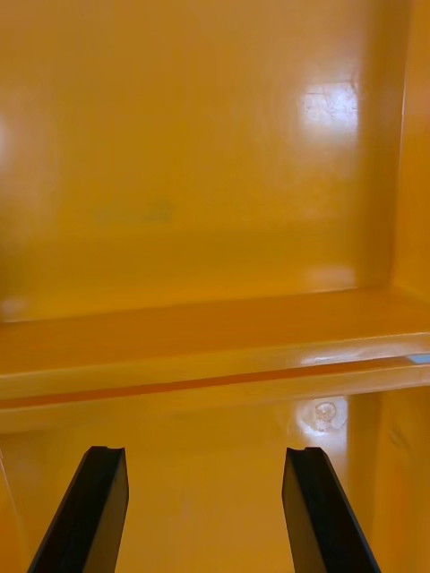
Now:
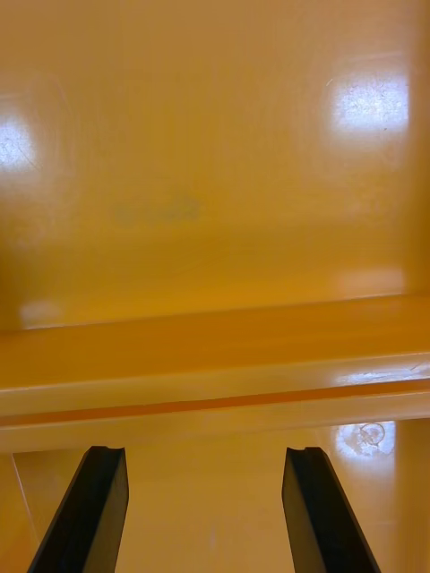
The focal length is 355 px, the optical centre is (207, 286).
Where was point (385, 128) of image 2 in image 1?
[335, 144]
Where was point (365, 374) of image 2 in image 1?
[314, 357]
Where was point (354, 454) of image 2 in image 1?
[310, 430]
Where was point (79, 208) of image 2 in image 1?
[61, 209]
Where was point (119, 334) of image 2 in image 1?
[99, 325]
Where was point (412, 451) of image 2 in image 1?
[360, 426]
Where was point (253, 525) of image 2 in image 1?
[221, 498]
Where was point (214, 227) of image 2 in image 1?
[186, 229]
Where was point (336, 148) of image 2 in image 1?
[293, 160]
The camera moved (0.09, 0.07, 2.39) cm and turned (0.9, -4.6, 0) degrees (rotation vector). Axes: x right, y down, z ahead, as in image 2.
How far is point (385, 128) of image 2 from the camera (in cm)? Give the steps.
In image 1: (335, 144)
Lens distortion: small
With the camera's turn undone = (335, 144) rotated by (-0.9, 4.6, 0) degrees = (367, 146)
Parallax in x = 367 - 385 = -18 px
Pixels from centre = 367 - 207 = 160 px
Depth = (focal length · move right - pixels from centre · move ahead) / parallax = (355 · 0.09 - 160 · 2.39) / (-18) = (31.95 - 382.4) / (-18) = -350.45 / (-18) = 19.5 cm
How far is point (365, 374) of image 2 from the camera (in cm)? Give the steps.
In image 1: (314, 357)
Lens distortion: small
With the camera's turn undone = (314, 357) rotated by (-0.9, 4.6, 0) degrees = (346, 365)
Parallax in x = 346 - 365 = -19 px
Pixels from centre = 346 - 207 = 139 px
Depth = (focal length · move right - pixels from centre · move ahead) / parallax = (355 · 0.09 - 139 · 2.39) / (-19) = (31.95 - 332.21) / (-19) = -300.26 / (-19) = 15.8 cm
